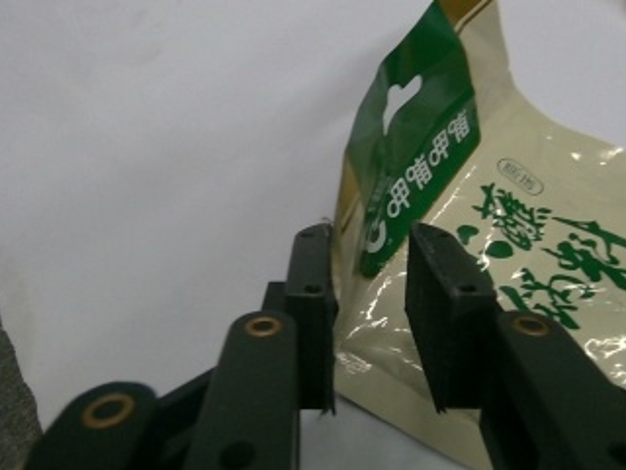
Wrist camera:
Q: Which is nearer in depth, point (536, 77) or point (270, 249)?
A: point (270, 249)
Q: Which is nearer in depth, point (499, 257) or point (513, 412)?
A: point (513, 412)
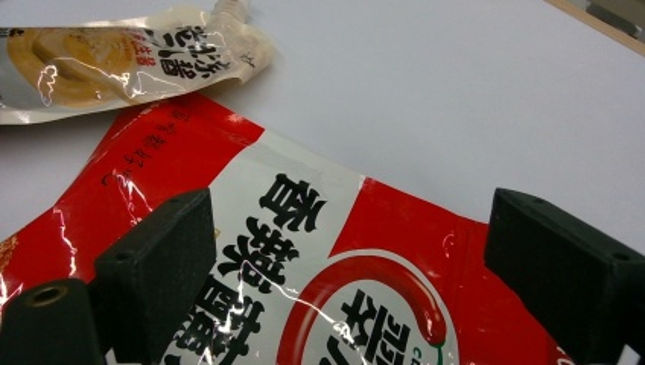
Q: Which is nearer in depth, point (632, 75) or point (231, 53)?
A: point (231, 53)
Q: Which is nearer in depth, point (306, 318) or point (174, 44)?
A: point (306, 318)
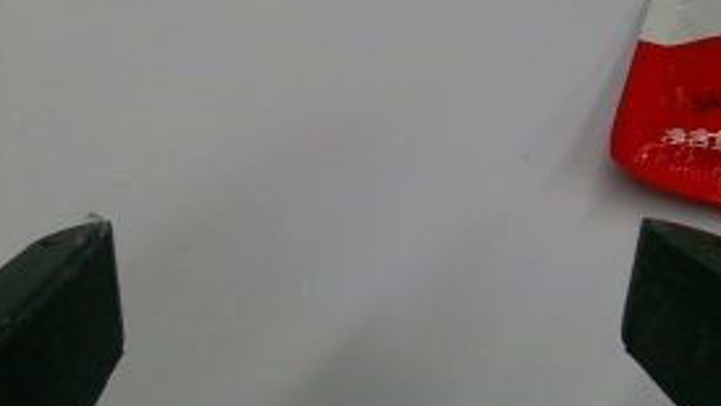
Q: Which is nearer in depth, point (557, 79) or point (266, 313)?
A: point (266, 313)
Q: Which is nearer in depth, point (77, 284) or point (142, 203)?
A: point (77, 284)
